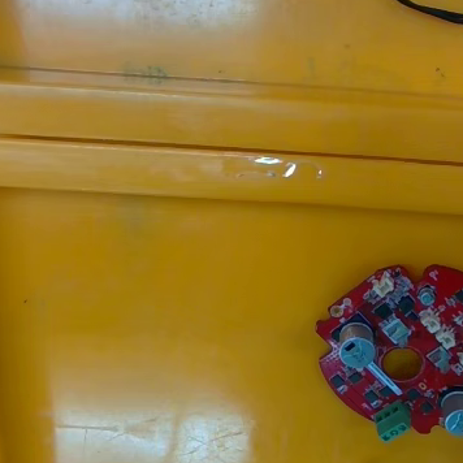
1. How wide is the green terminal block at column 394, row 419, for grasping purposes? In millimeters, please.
approximately 19 millimeters
